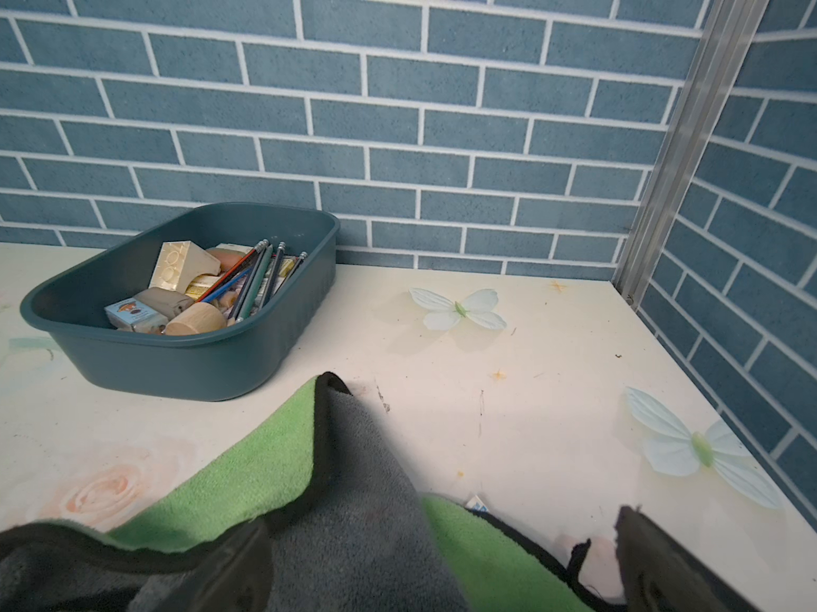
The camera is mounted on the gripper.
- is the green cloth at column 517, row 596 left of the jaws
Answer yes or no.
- no
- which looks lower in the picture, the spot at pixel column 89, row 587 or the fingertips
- The spot at pixel column 89, row 587 is lower in the picture.
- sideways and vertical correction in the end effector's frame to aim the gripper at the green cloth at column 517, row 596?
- You'd move 3.9 centimetres right and 10.0 centimetres down.
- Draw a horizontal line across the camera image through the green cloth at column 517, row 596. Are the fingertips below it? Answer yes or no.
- No.
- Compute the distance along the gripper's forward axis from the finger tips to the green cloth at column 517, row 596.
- 3.9 centimetres along the approach axis.
